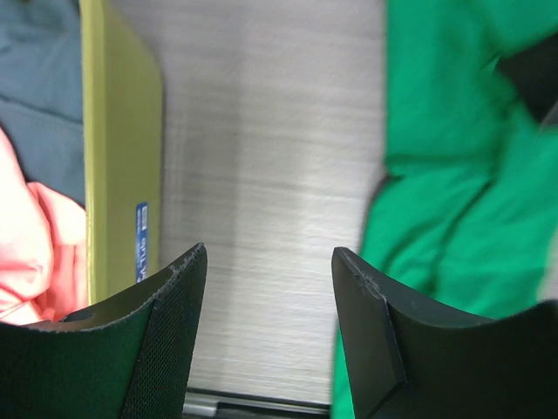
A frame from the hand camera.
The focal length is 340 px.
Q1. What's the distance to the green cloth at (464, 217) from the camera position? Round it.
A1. 34 cm.

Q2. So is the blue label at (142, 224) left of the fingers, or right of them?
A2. Left.

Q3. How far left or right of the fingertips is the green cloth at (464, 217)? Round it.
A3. Right: 19 cm.

